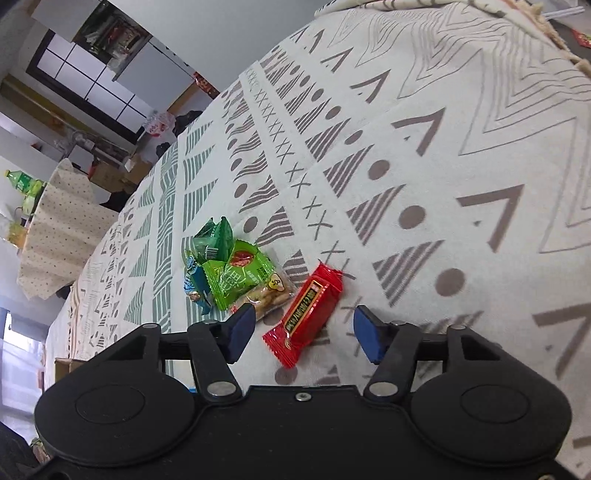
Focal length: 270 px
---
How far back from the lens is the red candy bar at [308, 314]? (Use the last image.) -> 16.2 centimetres
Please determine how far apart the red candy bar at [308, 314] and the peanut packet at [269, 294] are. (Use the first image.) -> 3.7 centimetres
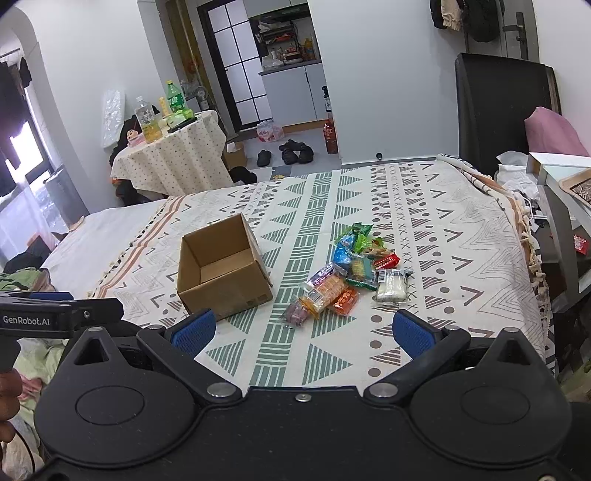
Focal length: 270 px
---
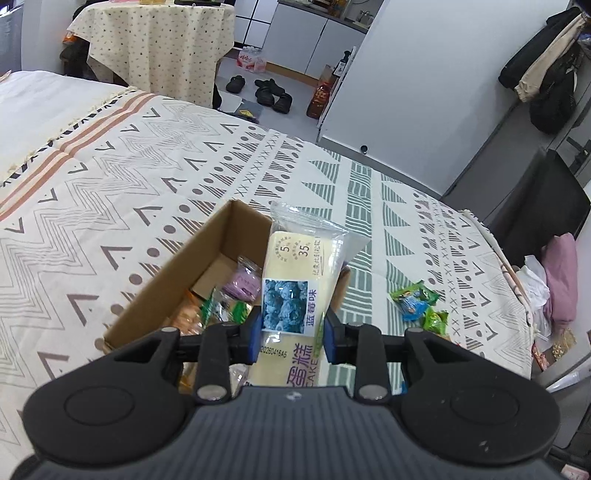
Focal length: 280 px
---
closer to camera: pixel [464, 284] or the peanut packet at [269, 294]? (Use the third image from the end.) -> pixel [464, 284]
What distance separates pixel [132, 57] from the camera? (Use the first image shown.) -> 164.5 centimetres
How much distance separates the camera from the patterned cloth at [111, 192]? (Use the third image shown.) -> 35.4 centimetres
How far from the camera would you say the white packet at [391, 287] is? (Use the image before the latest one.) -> 43.0 centimetres
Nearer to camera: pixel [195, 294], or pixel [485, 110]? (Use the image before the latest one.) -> pixel [195, 294]
